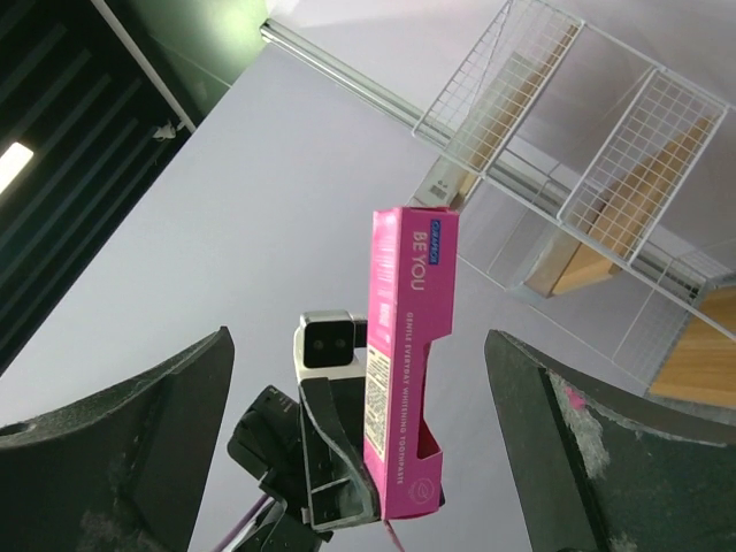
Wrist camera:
Operator: Which is closer to the camera if you compare the spot at (541, 405) and the spot at (330, 280)?
Robot: The spot at (541, 405)
Operator: How far is the spot at (282, 37) away from the spot at (607, 317)? Use cm. No need to be exact.
Robot: 81cm
Operator: the depth at the spot at (278, 21)? Use cm. No need to be exact.
Robot: 88cm
Operator: From this vantage point, how far off is the spot at (29, 39)? Use cm. No need to be exact.
Robot: 163cm
Operator: What's the camera depth reading for the spot at (282, 37)? Use cm. No need to be exact.
Robot: 88cm
Operator: how far between the spot at (330, 280) and the spot at (482, 450)
Use cm. No need to be exact.
Robot: 39cm
Operator: Quick one: depth of the spot at (607, 317)? Use cm. No need to be exact.
Robot: 79cm
